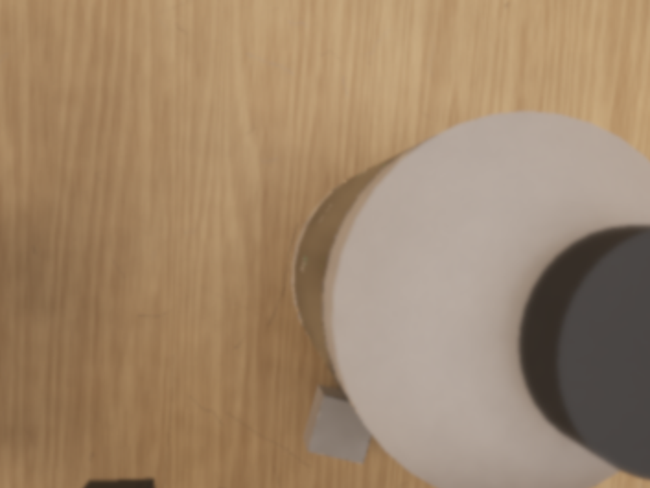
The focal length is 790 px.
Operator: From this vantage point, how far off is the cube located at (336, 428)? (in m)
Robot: 0.227
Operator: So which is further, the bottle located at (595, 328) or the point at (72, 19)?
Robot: point at (72, 19)
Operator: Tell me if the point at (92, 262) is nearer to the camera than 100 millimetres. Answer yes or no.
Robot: no
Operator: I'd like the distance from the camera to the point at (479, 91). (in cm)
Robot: 24.7
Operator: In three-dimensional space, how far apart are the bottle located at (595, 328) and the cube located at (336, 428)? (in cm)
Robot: 15.1
